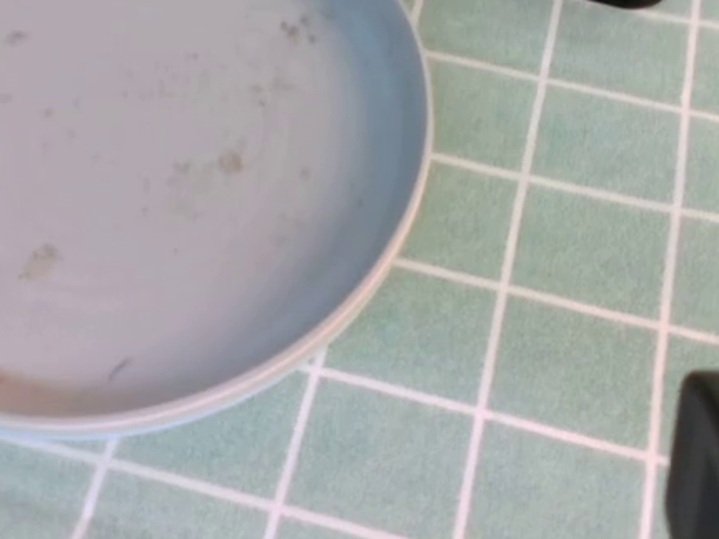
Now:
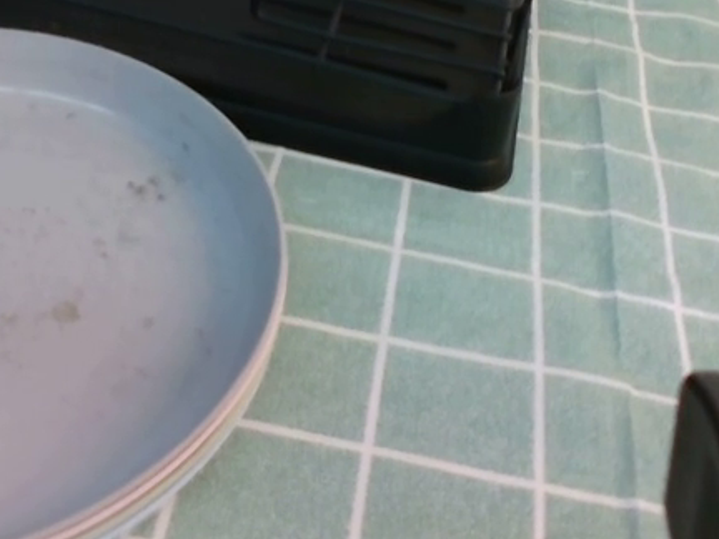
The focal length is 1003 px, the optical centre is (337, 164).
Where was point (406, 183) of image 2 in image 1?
[558, 1]
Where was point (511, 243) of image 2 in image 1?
[663, 70]
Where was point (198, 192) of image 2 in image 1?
[348, 33]
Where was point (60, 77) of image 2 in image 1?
out of view
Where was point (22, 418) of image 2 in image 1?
[199, 262]
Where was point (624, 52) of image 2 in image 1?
out of view
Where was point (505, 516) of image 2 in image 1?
[628, 354]
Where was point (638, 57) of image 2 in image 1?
out of view
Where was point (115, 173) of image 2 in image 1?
[268, 12]
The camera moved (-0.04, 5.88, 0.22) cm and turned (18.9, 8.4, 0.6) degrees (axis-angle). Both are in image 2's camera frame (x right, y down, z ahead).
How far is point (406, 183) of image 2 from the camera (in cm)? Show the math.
In image 1: (558, 1)
Lens distortion: small
Corrected for the turn = (558, 1) rotated by (-18.9, -8.4, -0.6) degrees = (407, 334)
Shift in y = 334 - 183 = 151 px
Pixels from centre = 334 - 164 = 170 px
Depth = (focal length * move down - pixels from centre * move ahead) / shift = (1003 * 5.88 - 170 * 0.22) / 151 = (5897.64 - 37.4) / 151 = 5860.24 / 151 = 38.8 cm
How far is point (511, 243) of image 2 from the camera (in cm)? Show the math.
In image 1: (663, 70)
Lens distortion: small
Corrected for the turn = (663, 70) rotated by (-18.9, -8.4, -0.6) degrees = (512, 401)
Shift in y = 401 - 243 = 158 px
Pixels from centre = 401 - 164 = 237 px
Depth = (focal length * move down - pixels from centre * move ahead) / shift = (1003 * 5.88 - 237 * 0.22) / 158 = (5897.64 - 52.14) / 158 = 5845.5 / 158 = 37.0 cm
